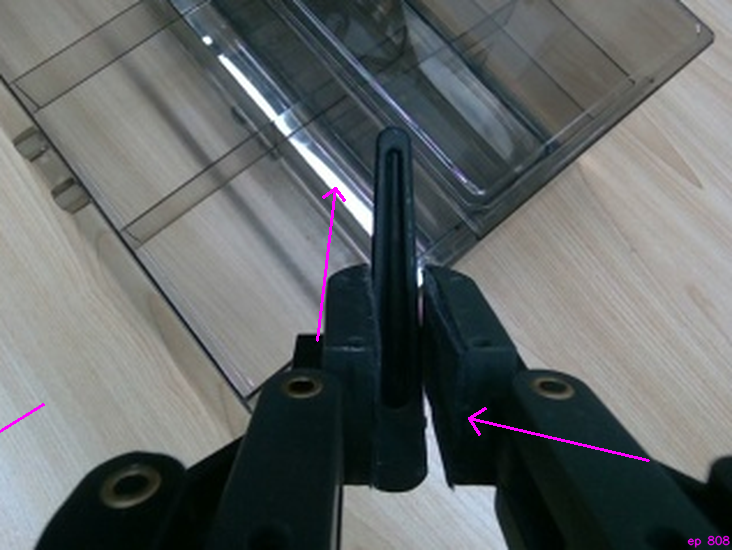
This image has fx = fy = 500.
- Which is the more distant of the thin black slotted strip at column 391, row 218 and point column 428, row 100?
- Point column 428, row 100
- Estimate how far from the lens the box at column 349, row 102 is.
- 28.3 cm
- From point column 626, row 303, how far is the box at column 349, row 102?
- 18.7 cm
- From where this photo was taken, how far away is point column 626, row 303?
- 27.1 cm
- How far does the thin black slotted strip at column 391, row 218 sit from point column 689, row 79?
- 30.4 cm
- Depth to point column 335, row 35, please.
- 29.3 cm
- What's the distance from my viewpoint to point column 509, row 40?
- 27.5 cm
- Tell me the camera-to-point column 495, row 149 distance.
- 28.3 cm
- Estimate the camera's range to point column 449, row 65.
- 29.4 cm
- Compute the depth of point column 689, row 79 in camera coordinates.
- 31.5 cm
